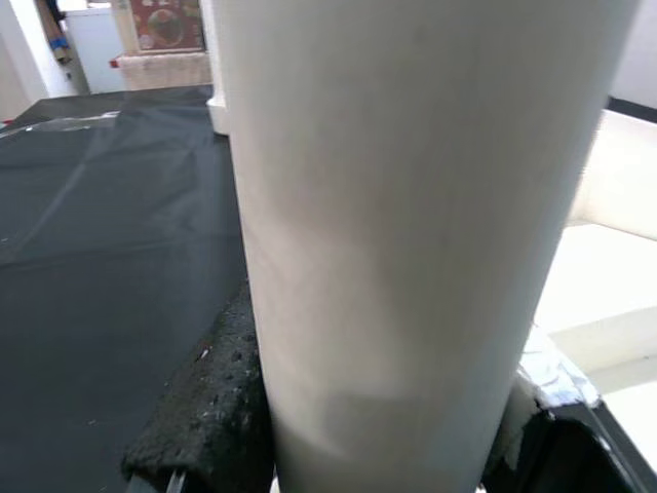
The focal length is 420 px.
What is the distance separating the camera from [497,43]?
0.039m

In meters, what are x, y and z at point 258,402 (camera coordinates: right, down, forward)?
(-0.010, 0.022, 0.060)

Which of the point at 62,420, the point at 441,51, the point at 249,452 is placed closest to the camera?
the point at 441,51

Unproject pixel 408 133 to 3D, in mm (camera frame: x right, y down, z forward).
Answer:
(8, -12, 43)

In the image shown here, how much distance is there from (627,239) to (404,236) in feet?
1.147

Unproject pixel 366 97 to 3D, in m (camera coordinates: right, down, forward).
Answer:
(0.004, -0.015, 0.042)

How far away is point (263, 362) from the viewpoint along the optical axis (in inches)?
2.38

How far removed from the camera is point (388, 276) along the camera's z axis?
5.1 centimetres

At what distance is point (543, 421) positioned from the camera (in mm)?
58

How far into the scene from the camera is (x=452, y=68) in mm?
40

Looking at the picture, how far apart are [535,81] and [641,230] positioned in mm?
352

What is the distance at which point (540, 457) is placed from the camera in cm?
6.0

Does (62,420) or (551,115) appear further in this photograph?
(62,420)

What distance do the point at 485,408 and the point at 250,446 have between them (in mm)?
33

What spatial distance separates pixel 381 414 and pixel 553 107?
41 millimetres

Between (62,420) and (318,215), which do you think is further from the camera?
(62,420)

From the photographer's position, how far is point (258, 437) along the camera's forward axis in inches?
2.46

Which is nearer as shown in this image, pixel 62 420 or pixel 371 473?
pixel 371 473

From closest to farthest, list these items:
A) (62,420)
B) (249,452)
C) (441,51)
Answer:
1. (441,51)
2. (249,452)
3. (62,420)

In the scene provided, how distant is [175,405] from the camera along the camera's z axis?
0.188 ft

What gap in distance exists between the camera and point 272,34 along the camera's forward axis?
4.3 centimetres

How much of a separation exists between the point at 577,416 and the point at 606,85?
4.3cm

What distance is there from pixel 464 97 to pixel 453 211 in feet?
0.040
